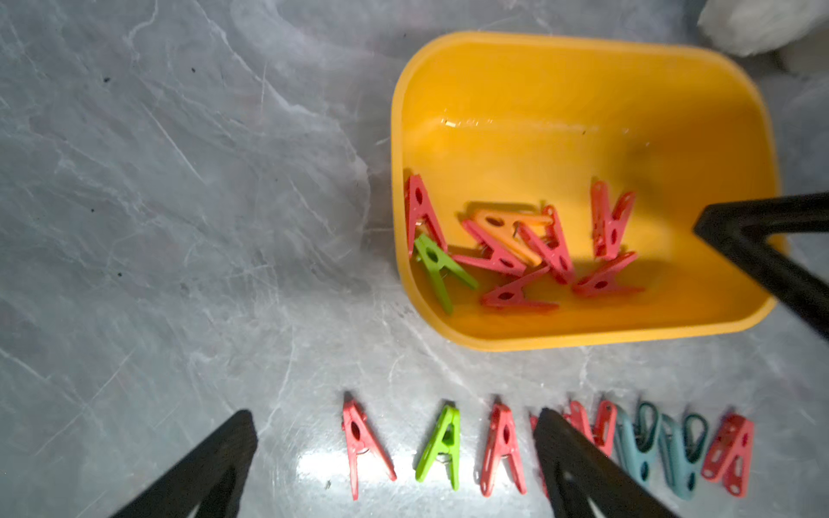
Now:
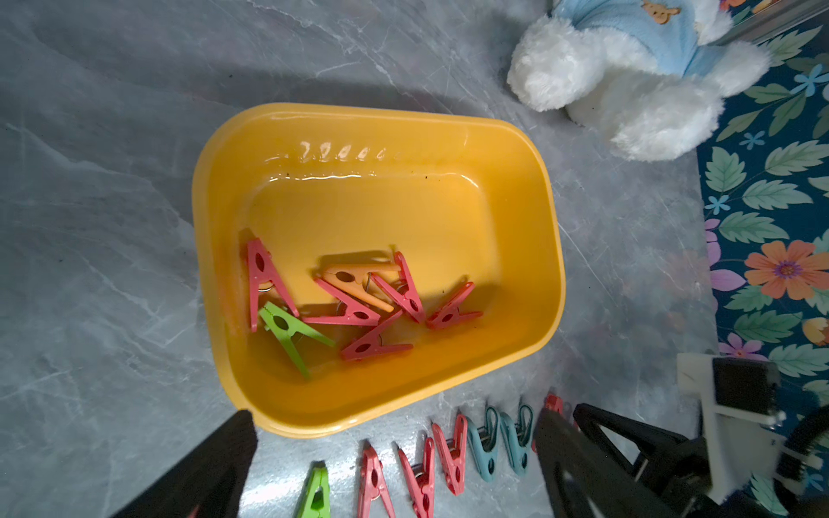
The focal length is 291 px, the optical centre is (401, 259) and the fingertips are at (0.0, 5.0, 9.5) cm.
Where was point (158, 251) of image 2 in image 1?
[338, 181]
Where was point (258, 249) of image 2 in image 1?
[418, 185]
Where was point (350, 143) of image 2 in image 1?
[520, 85]
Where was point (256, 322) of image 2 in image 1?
[411, 249]
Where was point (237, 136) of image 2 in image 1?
[428, 62]
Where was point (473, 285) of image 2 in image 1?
[635, 256]
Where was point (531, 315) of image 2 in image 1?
[709, 301]
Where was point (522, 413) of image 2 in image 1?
[689, 424]
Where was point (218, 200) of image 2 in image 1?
[406, 125]
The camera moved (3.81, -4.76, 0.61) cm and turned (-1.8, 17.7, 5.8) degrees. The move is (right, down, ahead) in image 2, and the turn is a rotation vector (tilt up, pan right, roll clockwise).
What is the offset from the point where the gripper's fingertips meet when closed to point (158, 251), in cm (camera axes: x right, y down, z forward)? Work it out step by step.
Same point in image 1: (338, 181)
Lens distortion: small
Without the rotation = (338, 181) rotated by (1.8, -17.7, -5.8) degrees = (223, 173)
Parallax in y = 173 - 251 = -78 px
Pixels from centre = 173 - 259 = -86 px
Depth = (focal length * move down - pixels from centre * move ahead) / parallax = (291 * (-4.76) - (-86) * 0.61) / (-78) = (-1385.16 - (-52.46)) / (-78) = -1332.7 / (-78) = 17.1 cm
Right of the camera = (x - centre x) * depth / focal length = (158 - 401) * 17.1 / 291 = -14.3 cm
Down from the camera = (y - centre y) * depth / focal length = (251 - 259) * 17.1 / 291 = -0.5 cm
Offset = (right, down, depth) - fingertips = (-14.3, -0.5, 17.1) - (0.0, 5.0, 9.5) = (-14.3, -5.5, 7.6) cm
Between the fingers? no
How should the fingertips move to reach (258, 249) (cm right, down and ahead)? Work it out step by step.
Same point in image 1: (418, 185)
Lens distortion: small
Without the rotation = (418, 185) rotated by (1.8, -17.7, -5.8) degrees = (318, 176)
Parallax in y = 176 - 249 = -73 px
Pixels from centre = 176 - 259 = -83 px
Depth = (focal length * move down - pixels from centre * move ahead) / parallax = (291 * (-4.76) - (-83) * 0.61) / (-73) = (-1385.16 - (-50.63)) / (-73) = -1334.53 / (-73) = 18.3 cm
Right of the camera = (x - centre x) * depth / focal length = (258 - 401) * 18.3 / 291 = -9.0 cm
Down from the camera = (y - centre y) * depth / focal length = (249 - 259) * 18.3 / 291 = -0.6 cm
Offset = (right, down, depth) - fingertips = (-9.0, -0.6, 18.3) - (0.0, 5.0, 9.5) = (-9.0, -5.6, 8.8) cm
Between the fingers? no
